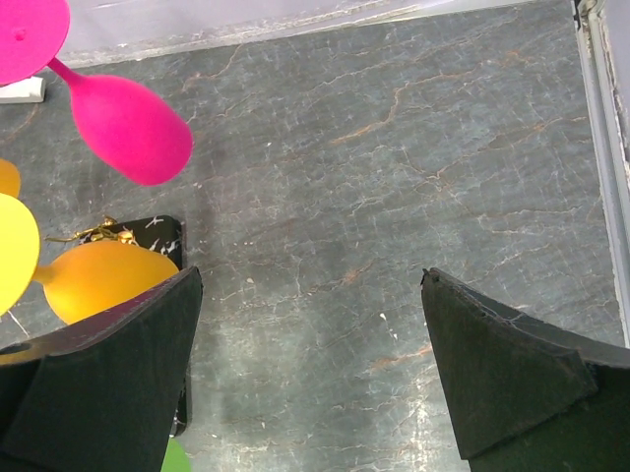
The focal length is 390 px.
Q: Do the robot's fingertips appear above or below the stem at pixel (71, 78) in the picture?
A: below
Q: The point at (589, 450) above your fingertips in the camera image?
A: no
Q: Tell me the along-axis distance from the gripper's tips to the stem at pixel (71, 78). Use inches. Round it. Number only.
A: 7
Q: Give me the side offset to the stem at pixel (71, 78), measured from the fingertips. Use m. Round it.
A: 0.18 to the left
